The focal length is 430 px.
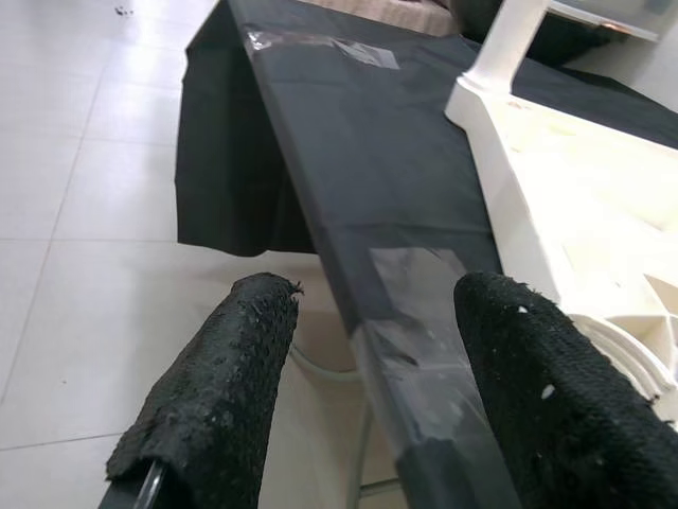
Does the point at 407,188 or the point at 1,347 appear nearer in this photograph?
the point at 407,188

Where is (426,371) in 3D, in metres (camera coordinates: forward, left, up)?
(0.161, -0.032, -0.044)

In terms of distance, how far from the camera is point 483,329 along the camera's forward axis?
0.086 metres

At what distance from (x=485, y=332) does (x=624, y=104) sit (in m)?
0.837

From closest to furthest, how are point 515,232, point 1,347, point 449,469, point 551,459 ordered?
point 551,459, point 449,469, point 515,232, point 1,347

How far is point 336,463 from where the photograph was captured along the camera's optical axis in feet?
2.626

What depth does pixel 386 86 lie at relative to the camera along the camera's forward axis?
401 millimetres

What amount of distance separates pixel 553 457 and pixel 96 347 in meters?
0.996

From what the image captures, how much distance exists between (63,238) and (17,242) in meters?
0.094

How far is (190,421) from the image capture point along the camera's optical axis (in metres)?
0.056

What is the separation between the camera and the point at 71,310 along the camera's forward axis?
935 millimetres

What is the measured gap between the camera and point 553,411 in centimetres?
6.2

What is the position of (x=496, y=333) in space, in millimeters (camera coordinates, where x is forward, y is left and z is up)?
(80, -29, -15)

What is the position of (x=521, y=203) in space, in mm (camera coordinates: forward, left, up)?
(231, -98, 28)

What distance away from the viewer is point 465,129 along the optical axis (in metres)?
0.366

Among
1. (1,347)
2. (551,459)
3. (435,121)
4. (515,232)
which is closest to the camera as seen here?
(551,459)

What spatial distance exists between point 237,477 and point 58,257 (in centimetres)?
118.9

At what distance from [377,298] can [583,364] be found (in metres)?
0.123

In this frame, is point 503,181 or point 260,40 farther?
point 260,40

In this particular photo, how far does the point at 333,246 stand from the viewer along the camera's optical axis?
0.204 metres

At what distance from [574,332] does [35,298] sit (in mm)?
1119

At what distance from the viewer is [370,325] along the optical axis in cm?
17.2

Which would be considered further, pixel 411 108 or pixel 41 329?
pixel 41 329
